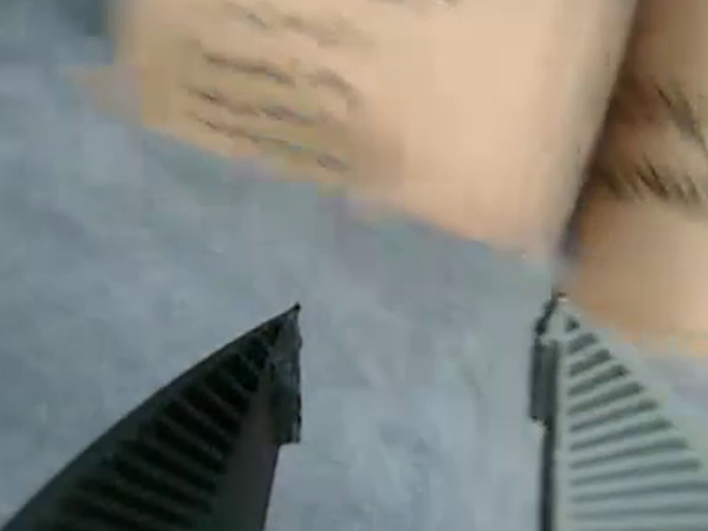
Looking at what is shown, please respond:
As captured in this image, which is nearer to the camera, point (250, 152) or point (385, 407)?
point (250, 152)

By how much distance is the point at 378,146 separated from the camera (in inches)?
6.00

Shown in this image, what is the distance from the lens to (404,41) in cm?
14.4

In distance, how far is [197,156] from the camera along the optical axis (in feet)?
0.710

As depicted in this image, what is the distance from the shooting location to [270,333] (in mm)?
129

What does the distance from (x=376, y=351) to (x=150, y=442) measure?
132mm

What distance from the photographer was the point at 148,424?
0.344ft

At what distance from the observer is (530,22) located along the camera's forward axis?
13.9 cm

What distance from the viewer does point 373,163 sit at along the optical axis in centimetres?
15.5

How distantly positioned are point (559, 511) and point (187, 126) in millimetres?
112

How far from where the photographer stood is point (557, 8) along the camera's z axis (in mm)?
138

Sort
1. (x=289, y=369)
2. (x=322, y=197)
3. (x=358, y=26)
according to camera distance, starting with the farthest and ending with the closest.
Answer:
(x=322, y=197)
(x=358, y=26)
(x=289, y=369)

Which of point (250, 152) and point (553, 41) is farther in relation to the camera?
point (250, 152)

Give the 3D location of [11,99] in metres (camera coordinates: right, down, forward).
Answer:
(-0.091, -0.044, 0.216)

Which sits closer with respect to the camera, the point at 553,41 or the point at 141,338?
the point at 553,41

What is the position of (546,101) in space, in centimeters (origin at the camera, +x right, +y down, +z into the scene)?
(3.3, -2.8, 14.1)

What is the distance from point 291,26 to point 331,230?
7.9cm

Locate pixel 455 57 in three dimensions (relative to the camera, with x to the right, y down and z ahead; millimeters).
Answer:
(18, -36, 142)

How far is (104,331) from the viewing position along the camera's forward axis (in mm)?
235

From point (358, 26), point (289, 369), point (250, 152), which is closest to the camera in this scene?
point (289, 369)

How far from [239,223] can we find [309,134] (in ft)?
0.228

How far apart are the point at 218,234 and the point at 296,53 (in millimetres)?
83

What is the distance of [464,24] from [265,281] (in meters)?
0.106
